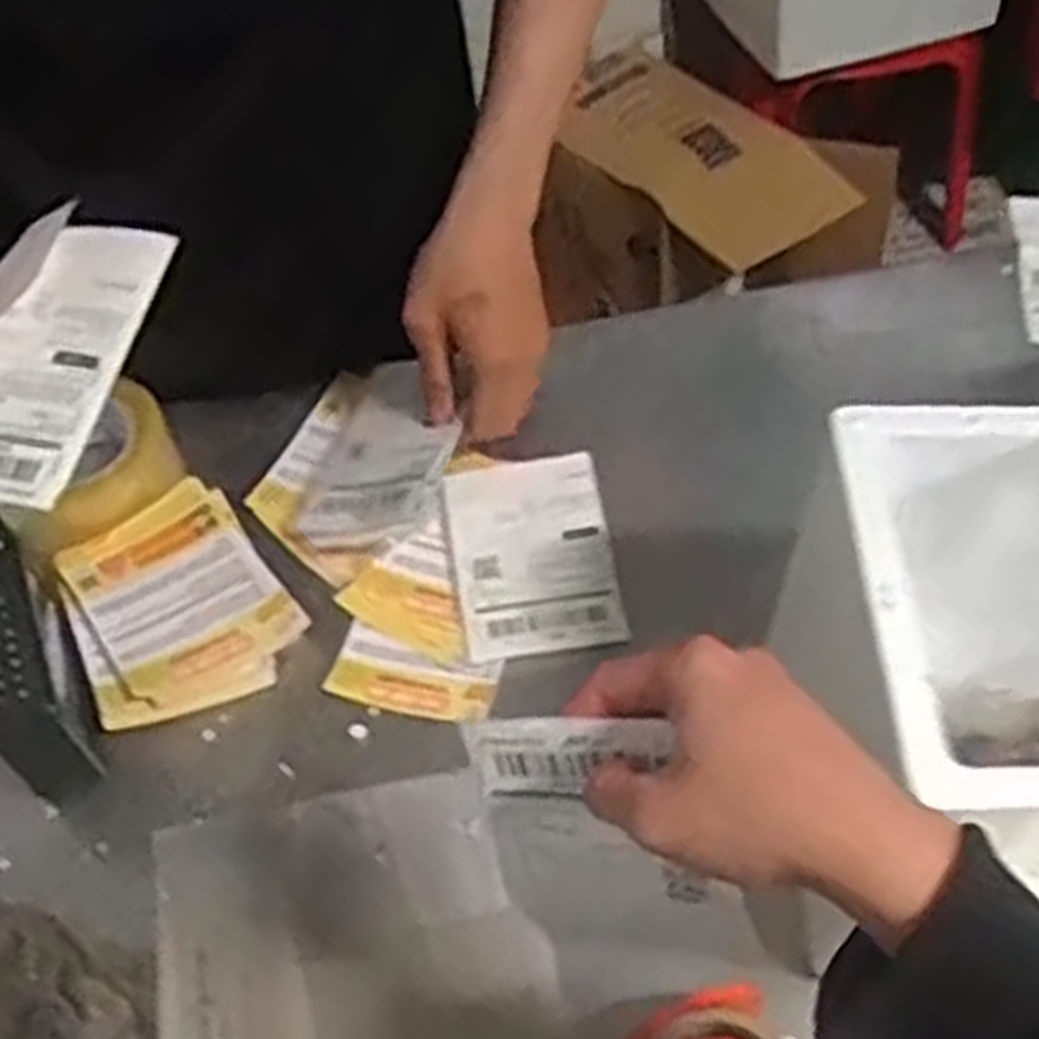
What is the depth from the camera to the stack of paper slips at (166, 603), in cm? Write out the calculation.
Edges: (99, 721), (298, 603)
Actual size parallel to the image plane ~ 14.6 cm
Size in the image = sqrt((298 - 99)**2 + (721 - 603)**2) = 231 px
Focal length ~ 1290 px
Distance = focal length * actual size / size in the image = 1290 * 14.6 / 231 = 81.5 cm
